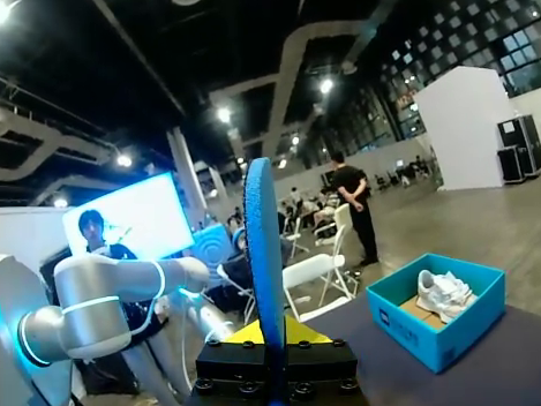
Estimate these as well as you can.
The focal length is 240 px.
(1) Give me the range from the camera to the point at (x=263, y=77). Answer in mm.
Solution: Roughly 5314 millimeters
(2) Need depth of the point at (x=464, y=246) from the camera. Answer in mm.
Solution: Roughly 2282 millimeters
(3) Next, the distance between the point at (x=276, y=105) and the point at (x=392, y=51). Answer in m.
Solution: Roughly 3.794 meters
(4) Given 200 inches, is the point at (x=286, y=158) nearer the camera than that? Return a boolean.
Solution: False
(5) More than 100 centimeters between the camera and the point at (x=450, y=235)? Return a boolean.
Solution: True
